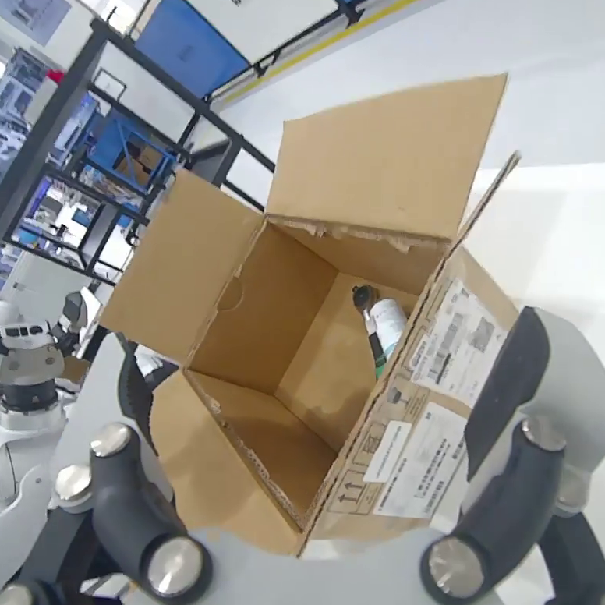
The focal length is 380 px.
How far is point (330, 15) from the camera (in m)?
2.751
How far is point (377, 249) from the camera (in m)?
0.365
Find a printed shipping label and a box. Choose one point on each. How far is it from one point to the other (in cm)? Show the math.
Printed shipping label: at (426, 469), depth ≈ 30.1 cm
Box: at (280, 438), depth ≈ 40.5 cm
Difference across the image ≈ 13.2 cm
Depth difference = 40.5 - 30.1 = 10.4 cm
Distance = √(difference across the image² + depth difference²) = √(13.2² + 10.4²) = 16.8 cm
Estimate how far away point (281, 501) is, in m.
0.280
